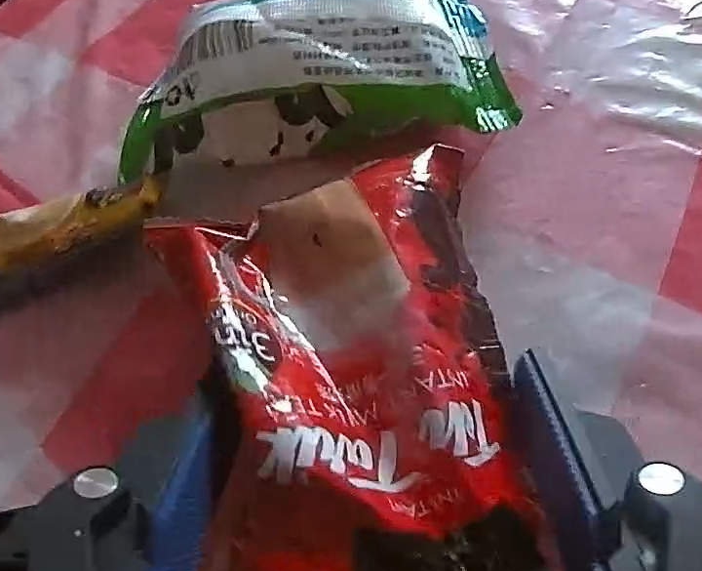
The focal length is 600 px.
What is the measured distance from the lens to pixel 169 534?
7.6 centimetres

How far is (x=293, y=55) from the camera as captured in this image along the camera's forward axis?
0.147m

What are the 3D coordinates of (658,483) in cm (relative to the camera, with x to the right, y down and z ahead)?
(4.2, 2.9, 7.2)

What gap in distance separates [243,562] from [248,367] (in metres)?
0.034

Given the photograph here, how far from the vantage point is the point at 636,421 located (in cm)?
11.9

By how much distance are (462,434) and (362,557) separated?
1.04 inches

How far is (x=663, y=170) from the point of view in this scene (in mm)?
149

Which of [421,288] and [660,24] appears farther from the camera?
[660,24]

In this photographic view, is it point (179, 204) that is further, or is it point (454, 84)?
point (179, 204)

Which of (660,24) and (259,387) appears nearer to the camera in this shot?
(259,387)

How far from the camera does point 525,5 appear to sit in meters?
0.192

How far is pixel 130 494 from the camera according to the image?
0.077m

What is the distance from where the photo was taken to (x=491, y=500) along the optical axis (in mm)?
91

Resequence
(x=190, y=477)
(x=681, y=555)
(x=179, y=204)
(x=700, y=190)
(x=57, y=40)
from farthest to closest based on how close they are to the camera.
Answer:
(x=57, y=40), (x=179, y=204), (x=700, y=190), (x=190, y=477), (x=681, y=555)

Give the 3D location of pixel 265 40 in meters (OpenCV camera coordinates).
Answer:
(-0.023, -0.063, 0.147)

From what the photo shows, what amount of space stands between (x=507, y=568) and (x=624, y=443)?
2.7 cm

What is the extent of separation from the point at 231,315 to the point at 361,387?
0.027 meters

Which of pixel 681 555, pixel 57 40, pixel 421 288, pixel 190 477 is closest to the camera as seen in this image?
pixel 681 555

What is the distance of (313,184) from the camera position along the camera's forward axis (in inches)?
6.45

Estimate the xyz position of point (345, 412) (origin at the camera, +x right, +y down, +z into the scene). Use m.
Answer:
(-0.001, 0.022, 0.103)

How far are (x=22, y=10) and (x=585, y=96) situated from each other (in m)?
0.275

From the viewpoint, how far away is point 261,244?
0.123m

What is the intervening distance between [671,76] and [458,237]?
0.346ft
